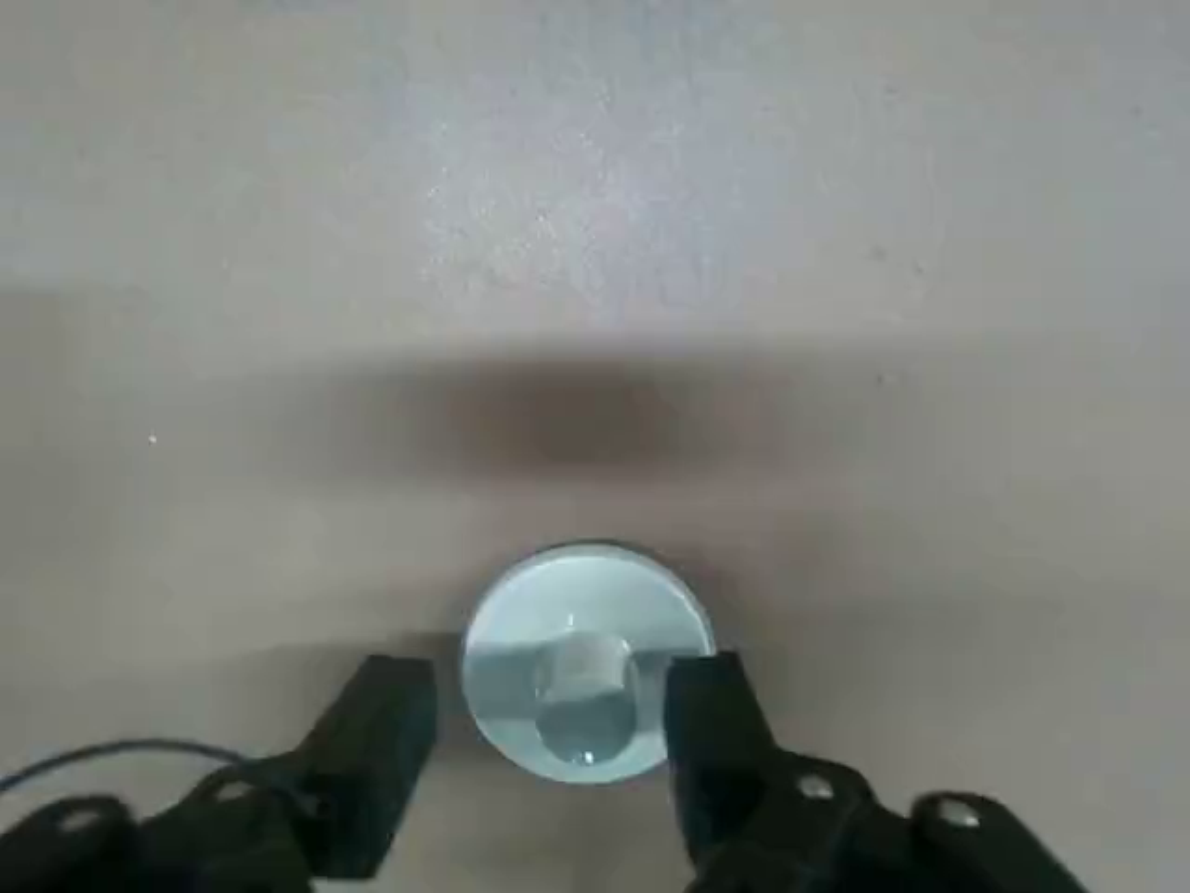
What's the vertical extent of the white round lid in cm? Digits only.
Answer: 2
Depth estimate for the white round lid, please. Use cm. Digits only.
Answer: 17
